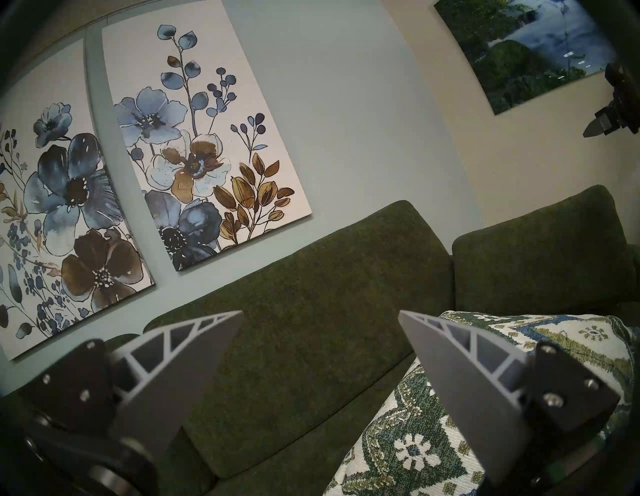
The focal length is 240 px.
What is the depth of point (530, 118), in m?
1.10
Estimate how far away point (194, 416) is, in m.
0.52
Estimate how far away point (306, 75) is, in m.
1.15
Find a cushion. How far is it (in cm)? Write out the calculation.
Position in the image: (321, 334)
Opposite edges: (278, 261), (346, 404)
Size in pixels = √((346 - 278)² + (404 - 261)²) = 158 px
Physical size ≈ 43.4 cm
Distance from the camera = focal length × physical size / size in pixels = 240 × 43.4 / 158 = 65.9 cm
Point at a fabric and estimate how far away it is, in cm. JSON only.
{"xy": [412, 452], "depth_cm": 23.1}
